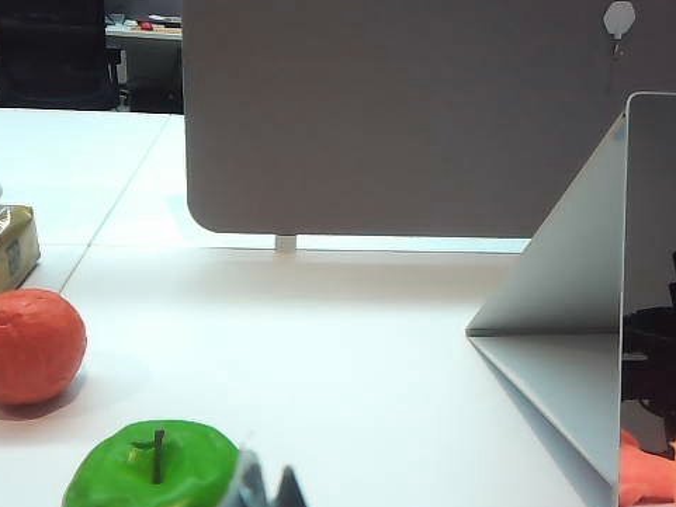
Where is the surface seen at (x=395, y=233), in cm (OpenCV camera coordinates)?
(6.1, -2.1, 67.8)

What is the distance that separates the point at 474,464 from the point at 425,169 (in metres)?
0.34

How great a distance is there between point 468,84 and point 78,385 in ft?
1.44

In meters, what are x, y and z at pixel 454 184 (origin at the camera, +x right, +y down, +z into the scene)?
(0.121, -0.072, 0.662)

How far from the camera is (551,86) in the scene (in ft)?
2.07

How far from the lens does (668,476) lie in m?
0.33

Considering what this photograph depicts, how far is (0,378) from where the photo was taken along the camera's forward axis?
0.38m

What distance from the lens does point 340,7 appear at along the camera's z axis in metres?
0.58

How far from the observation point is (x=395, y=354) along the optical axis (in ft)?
1.64

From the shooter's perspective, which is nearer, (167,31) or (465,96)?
(465,96)

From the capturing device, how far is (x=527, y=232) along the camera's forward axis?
693 mm

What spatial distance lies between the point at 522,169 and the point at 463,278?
0.435ft

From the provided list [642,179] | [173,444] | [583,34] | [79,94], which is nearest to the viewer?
[173,444]

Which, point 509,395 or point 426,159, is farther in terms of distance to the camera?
point 426,159

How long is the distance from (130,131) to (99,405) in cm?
85.2

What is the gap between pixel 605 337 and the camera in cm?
53.2

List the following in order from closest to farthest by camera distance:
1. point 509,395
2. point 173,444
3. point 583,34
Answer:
point 173,444, point 509,395, point 583,34

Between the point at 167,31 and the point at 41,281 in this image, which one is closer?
the point at 41,281

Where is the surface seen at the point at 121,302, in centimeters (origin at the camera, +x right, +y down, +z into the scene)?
(-18.7, 4.3, 55.2)

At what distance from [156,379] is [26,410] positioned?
8.3 centimetres

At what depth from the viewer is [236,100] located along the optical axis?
602 millimetres

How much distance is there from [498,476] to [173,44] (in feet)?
13.18

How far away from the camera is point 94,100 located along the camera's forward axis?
114.05 inches
